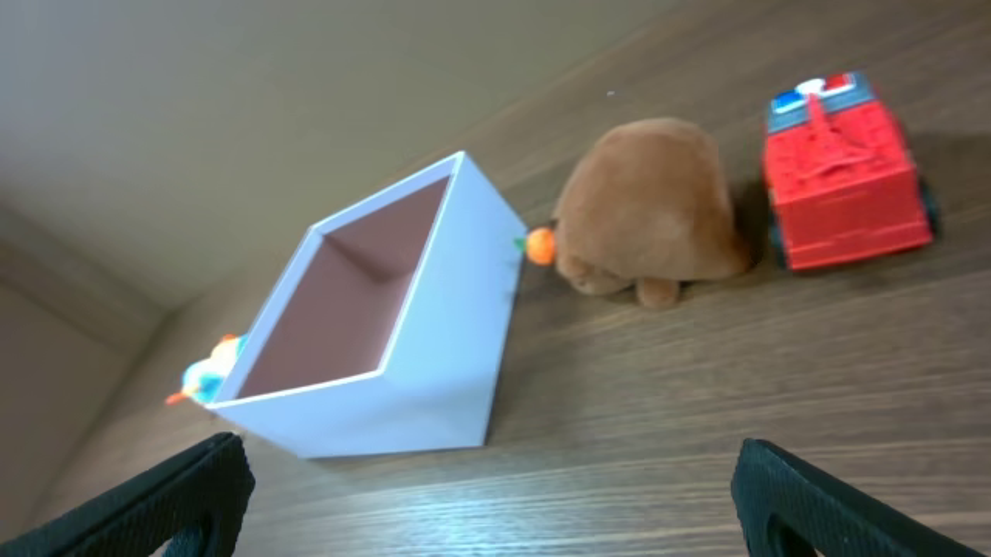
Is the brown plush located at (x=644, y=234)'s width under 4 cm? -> No.
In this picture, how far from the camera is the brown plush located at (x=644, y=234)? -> Approximately 0.261 m.
